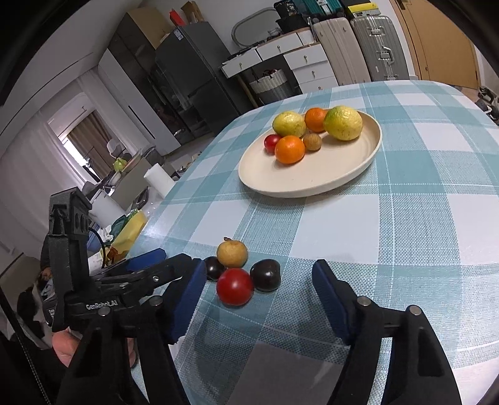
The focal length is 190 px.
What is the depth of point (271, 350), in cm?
11.6
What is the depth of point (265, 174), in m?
0.261
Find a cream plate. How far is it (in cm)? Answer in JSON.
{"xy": [312, 174], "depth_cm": 21.6}
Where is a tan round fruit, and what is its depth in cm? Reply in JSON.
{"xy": [232, 253], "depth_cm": 16.6}
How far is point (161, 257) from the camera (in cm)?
24.0
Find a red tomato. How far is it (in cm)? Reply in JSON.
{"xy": [234, 287], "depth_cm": 14.0}
